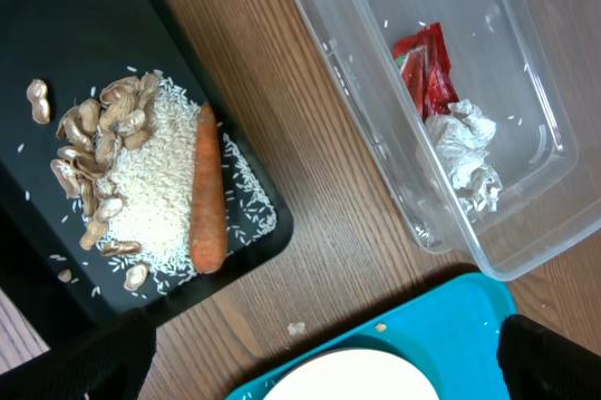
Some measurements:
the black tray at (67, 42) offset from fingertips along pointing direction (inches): 8
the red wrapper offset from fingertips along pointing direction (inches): 10
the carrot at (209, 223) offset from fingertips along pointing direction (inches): 6
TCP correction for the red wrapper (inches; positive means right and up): [3, 2]
